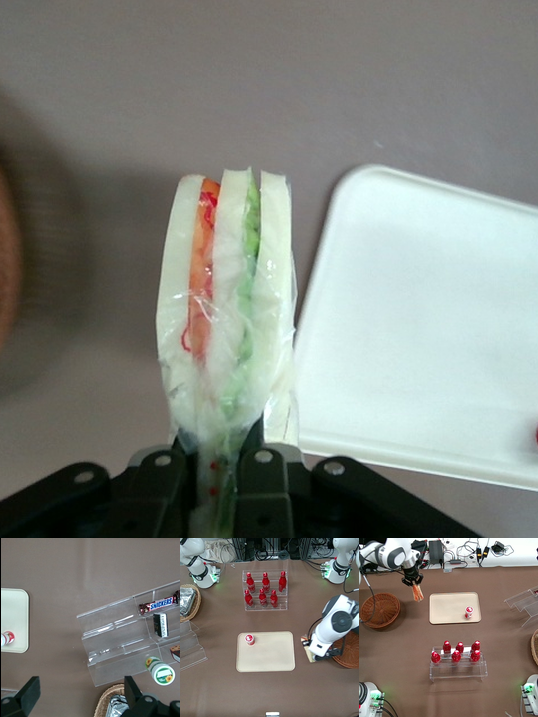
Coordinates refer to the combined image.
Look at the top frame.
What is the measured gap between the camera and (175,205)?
0.15m

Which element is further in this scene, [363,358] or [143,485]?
[363,358]

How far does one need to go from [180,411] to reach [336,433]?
0.31 metres

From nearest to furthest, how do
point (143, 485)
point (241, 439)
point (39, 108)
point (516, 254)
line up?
point (143, 485), point (241, 439), point (39, 108), point (516, 254)

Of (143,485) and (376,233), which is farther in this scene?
(376,233)

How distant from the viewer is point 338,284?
371 mm

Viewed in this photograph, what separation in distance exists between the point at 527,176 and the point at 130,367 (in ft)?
1.23

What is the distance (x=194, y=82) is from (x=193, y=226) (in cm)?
23.0

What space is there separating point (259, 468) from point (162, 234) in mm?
275

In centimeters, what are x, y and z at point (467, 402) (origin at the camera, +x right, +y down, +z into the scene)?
(18.8, 12.7, 40.4)

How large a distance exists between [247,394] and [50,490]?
2.11 inches

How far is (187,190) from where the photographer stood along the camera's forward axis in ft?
0.51

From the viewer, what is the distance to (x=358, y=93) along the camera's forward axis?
13.34 inches

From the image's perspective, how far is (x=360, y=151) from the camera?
34.9cm

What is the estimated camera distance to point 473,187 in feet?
1.17

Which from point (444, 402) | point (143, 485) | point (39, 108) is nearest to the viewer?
point (143, 485)

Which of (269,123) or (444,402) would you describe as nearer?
(269,123)

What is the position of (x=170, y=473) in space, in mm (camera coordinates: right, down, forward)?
(-25, 51, 110)

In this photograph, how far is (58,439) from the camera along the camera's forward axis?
400 mm

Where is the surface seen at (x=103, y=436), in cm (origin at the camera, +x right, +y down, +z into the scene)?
(-15.1, 15.3, 40.1)

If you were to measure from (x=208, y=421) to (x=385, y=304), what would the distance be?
10.99 inches

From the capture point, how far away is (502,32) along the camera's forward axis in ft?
1.08

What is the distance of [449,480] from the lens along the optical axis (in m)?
0.42
